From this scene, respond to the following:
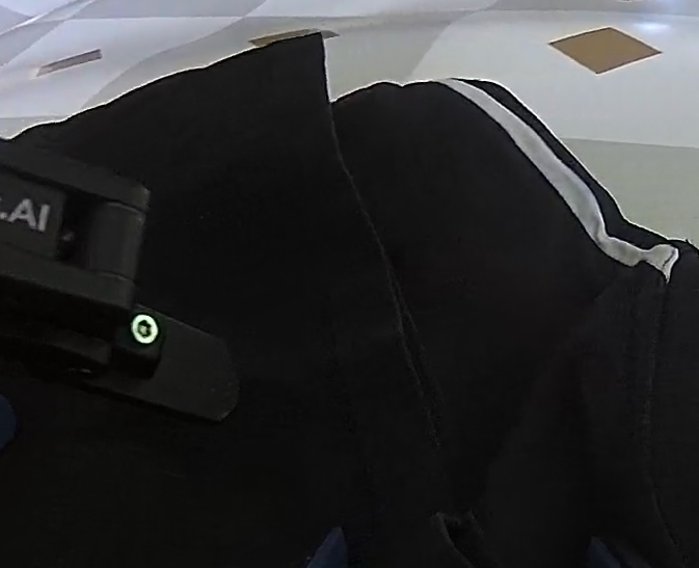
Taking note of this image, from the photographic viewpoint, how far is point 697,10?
0.466m

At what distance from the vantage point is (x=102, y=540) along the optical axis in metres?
0.164

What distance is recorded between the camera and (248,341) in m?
0.183

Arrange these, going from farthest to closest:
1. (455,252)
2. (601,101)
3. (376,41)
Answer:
1. (376,41)
2. (601,101)
3. (455,252)

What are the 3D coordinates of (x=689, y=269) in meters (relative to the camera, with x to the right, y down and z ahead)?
(0.071, -0.004, 0.153)

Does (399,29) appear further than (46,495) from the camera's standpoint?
Yes

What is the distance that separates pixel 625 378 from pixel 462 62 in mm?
263

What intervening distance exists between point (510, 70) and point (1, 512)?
0.956ft

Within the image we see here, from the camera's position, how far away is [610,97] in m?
0.328

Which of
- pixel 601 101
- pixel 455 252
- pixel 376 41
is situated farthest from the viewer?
pixel 376 41

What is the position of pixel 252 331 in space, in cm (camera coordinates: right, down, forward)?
(-2.3, 1.1, 18.3)

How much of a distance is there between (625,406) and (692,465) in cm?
1.7

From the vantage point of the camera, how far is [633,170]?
279 mm

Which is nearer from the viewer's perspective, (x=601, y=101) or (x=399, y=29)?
(x=601, y=101)

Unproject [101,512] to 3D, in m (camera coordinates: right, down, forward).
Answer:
(-0.059, 0.051, 0.169)

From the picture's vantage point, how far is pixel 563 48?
375mm

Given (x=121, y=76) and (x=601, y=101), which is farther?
(x=121, y=76)

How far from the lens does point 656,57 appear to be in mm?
355

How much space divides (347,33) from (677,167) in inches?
8.47

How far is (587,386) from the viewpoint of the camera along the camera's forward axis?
14.6cm

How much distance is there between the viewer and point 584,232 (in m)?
0.175

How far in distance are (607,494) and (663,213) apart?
152 mm
